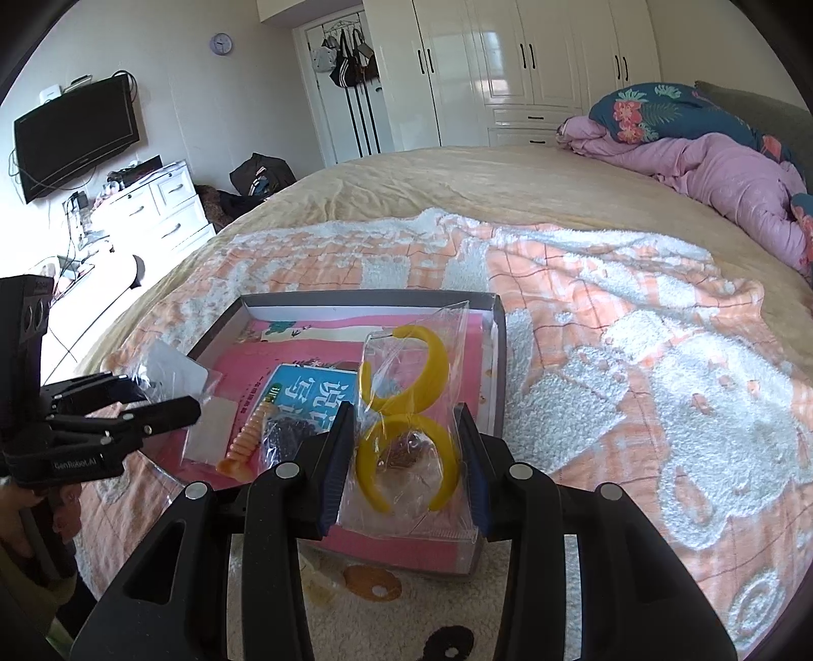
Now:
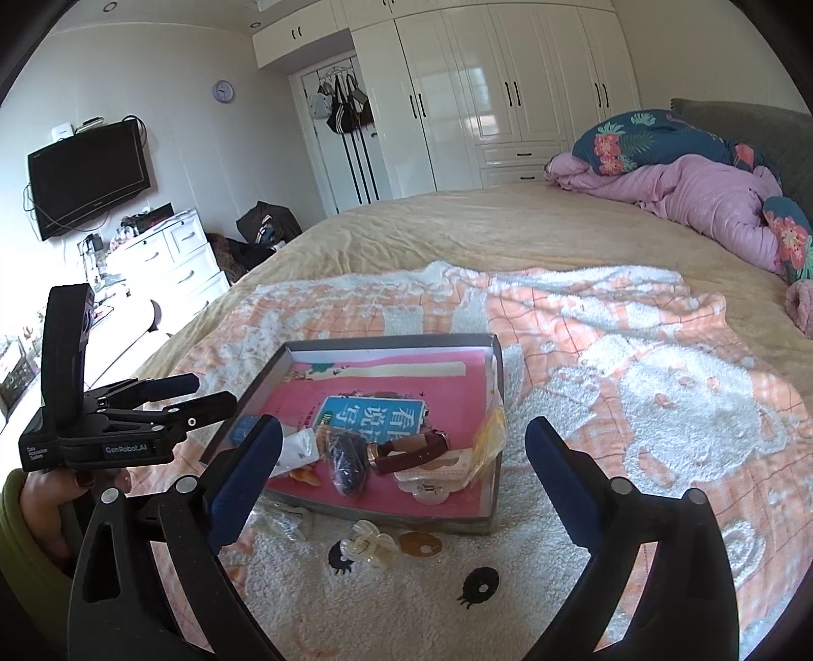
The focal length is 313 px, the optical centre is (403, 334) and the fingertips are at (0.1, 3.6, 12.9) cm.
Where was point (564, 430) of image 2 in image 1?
[584, 437]
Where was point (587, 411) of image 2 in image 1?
[614, 410]
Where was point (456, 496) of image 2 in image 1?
[428, 522]
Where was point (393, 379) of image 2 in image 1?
[362, 345]
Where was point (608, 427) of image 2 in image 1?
[640, 436]
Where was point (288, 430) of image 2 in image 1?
[227, 406]
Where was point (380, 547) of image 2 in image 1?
[316, 585]
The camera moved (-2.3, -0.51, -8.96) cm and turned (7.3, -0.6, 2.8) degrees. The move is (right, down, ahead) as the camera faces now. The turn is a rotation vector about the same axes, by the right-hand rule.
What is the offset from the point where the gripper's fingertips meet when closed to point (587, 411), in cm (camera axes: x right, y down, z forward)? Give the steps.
Same point in image 1: (614, 410)
Lens distortion: too large to triangulate
Depth by eye ≈ 27.0 cm
Right of the camera ≈ 18.6 cm
Down from the camera ≈ 7.7 cm
From the fingertips = (right, down, depth) - fingertips = (18.6, 7.7, 27.0) - (0.1, 3.6, 12.9) = (18.5, 4.1, 14.1) cm
Between the fingers? no
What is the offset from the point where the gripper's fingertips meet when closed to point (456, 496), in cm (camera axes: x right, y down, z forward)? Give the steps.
Same point in image 1: (428, 522)
Lens distortion: large, but it has little effect on this depth
Corrected for the turn = (428, 522) rotated by (-7.3, 0.6, -2.8) degrees = (445, 580)
Disparity in y = 580 - 496 = 84 px
Pixels from centre = 580 - 334 = 246 px
Depth = (focal length · move down - pixels from centre · move ahead) / disparity = (313 · (-0.51) - 246 · (-8.96)) / 84 = (-159.63 - (-2204.16)) / 84 = 2044.53 / 84 = 24.3 cm
Right of the camera ≈ 4.6 cm
Down from the camera ≈ 14.1 cm
From the fingertips = (right, down, depth) - fingertips = (4.6, 14.1, 24.3) - (0.1, 3.6, 12.9) = (4.5, 10.5, 11.4) cm
Between the fingers? no
